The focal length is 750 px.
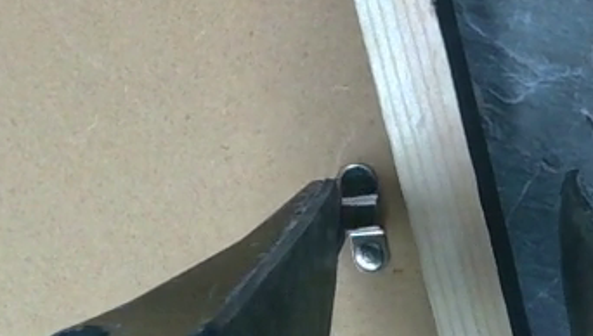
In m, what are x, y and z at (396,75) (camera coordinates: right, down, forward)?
(0.020, -0.018, 0.148)

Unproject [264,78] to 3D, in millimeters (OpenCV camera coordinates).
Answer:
(-6, -19, 160)

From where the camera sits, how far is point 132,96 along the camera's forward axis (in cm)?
17.1

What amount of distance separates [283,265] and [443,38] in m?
0.064

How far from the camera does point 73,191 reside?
0.180 meters

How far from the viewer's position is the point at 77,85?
17.4 cm

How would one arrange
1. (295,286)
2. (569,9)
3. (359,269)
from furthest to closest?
(359,269)
(569,9)
(295,286)

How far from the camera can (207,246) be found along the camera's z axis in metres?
0.172

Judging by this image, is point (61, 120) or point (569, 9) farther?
point (61, 120)

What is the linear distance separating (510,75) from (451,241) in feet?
0.119

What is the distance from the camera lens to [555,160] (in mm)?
149

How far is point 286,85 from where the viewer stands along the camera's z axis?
0.520ft

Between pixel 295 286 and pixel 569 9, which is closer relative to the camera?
pixel 295 286

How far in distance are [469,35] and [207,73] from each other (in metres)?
0.056

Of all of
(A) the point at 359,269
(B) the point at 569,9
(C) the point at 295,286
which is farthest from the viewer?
(A) the point at 359,269

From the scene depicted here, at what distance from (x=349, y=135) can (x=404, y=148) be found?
13mm

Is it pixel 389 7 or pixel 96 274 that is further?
pixel 96 274

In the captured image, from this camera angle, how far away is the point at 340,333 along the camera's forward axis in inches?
6.56

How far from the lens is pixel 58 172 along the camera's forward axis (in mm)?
180

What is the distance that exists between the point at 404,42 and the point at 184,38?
0.048m

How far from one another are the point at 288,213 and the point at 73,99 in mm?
73

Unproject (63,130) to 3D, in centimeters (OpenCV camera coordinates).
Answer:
(-5.0, -0.9, 17.8)

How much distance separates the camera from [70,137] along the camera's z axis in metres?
0.178
